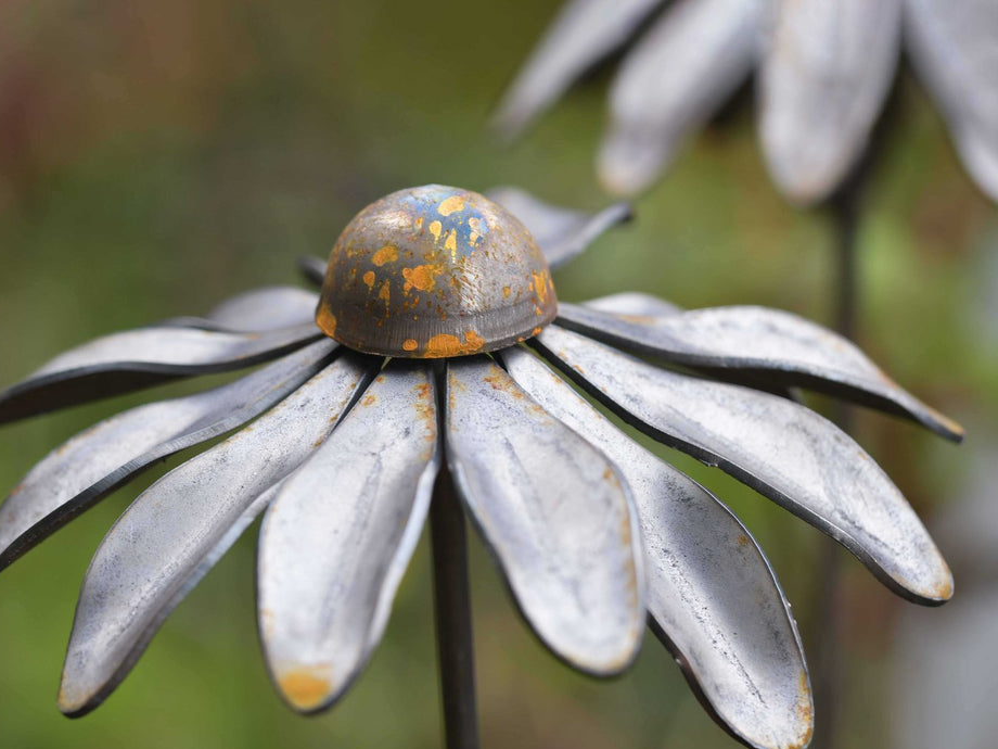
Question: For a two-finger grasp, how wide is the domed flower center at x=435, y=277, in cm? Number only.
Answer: 3.2

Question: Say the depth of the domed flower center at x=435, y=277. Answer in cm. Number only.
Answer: 26.6

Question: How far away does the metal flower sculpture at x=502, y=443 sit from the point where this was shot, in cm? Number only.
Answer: 25.2

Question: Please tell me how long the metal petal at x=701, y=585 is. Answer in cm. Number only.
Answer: 6.5

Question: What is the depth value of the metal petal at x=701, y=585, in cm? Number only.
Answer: 25.3

